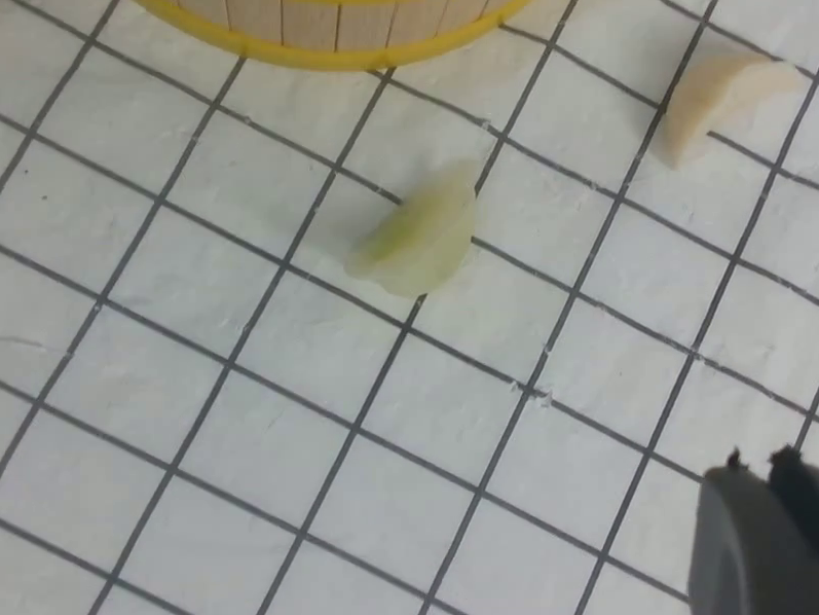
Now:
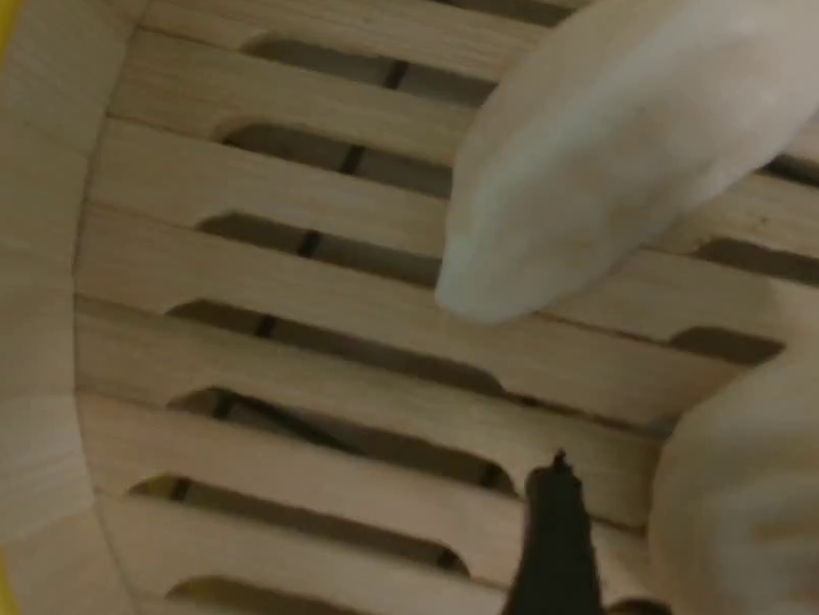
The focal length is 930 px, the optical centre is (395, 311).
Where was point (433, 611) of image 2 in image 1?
out of view
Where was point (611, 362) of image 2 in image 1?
out of view
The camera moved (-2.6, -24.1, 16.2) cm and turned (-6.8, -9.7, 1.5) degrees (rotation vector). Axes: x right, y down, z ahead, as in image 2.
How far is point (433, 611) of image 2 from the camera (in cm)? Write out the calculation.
Match in image 1: out of view, so can't triangulate
Depth ≈ 14.0 cm
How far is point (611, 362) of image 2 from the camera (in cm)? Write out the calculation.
Match in image 1: out of view, so can't triangulate
Depth ≈ 14.1 cm
